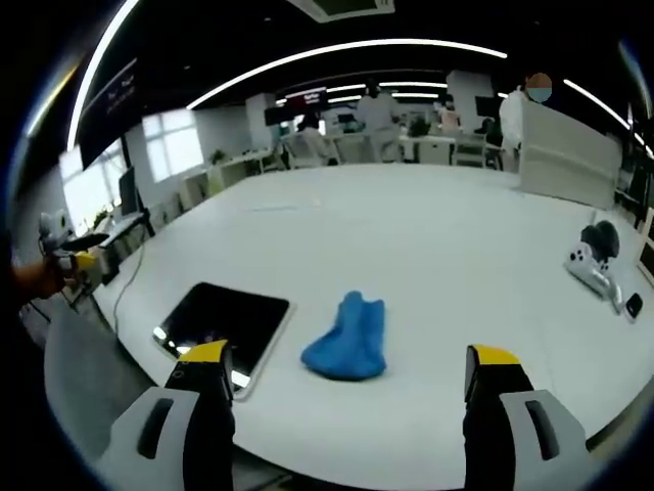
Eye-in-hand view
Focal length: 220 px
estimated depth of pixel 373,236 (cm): 44
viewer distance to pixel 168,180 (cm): 363
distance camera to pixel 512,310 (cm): 22
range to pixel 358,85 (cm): 456
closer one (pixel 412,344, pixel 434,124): pixel 412,344
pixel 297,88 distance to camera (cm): 494
